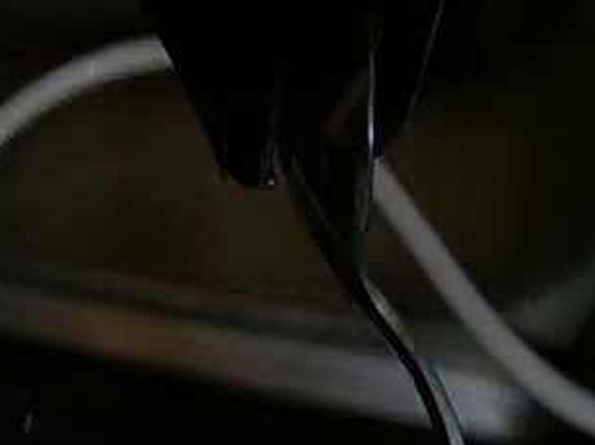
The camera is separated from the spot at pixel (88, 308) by 0.276 metres.
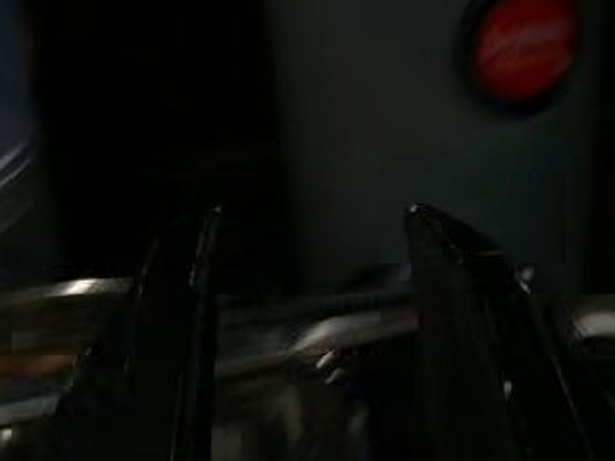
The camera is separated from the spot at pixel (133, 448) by 0.068 metres.
